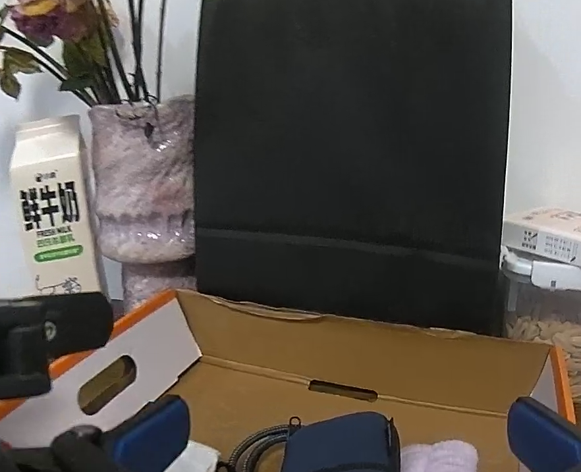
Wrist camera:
Q: distance camera point 166,41
Report lengths in inches. Digits only.
A: 20.3
Q: How far off is point 233,221 from whoever took this picture in inches? Digits only.
A: 16.1
Q: depth from camera for point 278,380
Report lengths in inches. Digits only.
A: 16.1
Q: Checking: how far is point 439,8 from my camera right now in inches? Digits only.
A: 11.8
Q: how far away is point 58,157 from the camera in this shot
Report lengths in inches. Digits only.
A: 16.6
